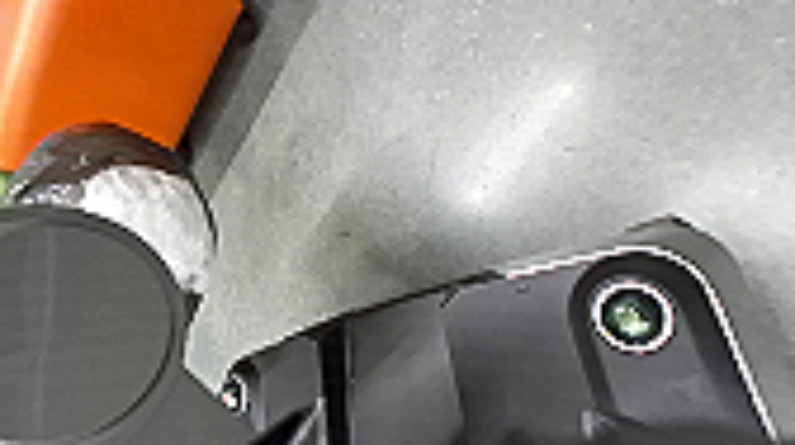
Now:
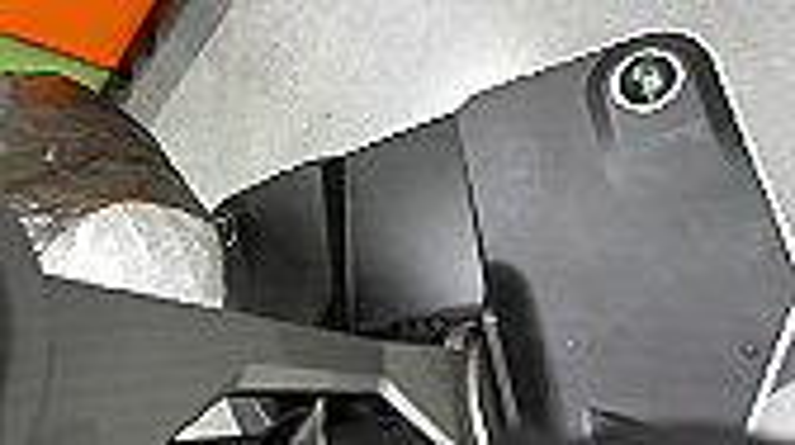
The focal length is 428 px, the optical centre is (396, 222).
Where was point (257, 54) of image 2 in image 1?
[279, 172]
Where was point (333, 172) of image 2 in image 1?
[333, 343]
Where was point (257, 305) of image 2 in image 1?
out of view
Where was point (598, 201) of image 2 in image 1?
out of view
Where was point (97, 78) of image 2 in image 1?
hidden
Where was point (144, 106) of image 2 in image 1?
hidden
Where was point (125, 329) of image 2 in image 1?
out of view
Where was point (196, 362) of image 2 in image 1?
out of view
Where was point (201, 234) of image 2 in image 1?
out of view
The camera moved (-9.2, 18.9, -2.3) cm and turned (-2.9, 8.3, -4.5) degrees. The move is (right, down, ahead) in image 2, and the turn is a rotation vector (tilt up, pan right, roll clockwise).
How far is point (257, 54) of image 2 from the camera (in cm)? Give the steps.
In image 1: (279, 172)
Lens distortion: small
Without the rotation = (279, 172) rotated by (2.9, -8.3, 4.5) degrees = (213, 135)
Disparity in y = 135 - 54 = 81 px
Pixels from centre = 135 - 222 = -87 px
Depth = (focal length * move down - pixels from centre * move ahead) / disparity = (428 * 18.9 - (-87) * (-2.3)) / 81 = (8089.2 - 200.1) / 81 = 7889.1 / 81 = 97.4 cm
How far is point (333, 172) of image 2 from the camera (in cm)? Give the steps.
In image 1: (333, 343)
Lens distortion: small
Without the rotation = (333, 343) rotated by (2.9, -8.3, 4.5) degrees = (260, 316)
Disparity in y = 316 - 172 = 144 px
Pixels from centre = 316 - 222 = 94 px
Depth = (focal length * move down - pixels from centre * move ahead) / disparity = (428 * 18.9 - 94 * (-2.3)) / 144 = (8089.2 - (-216.2)) / 144 = 8305.4 / 144 = 57.7 cm
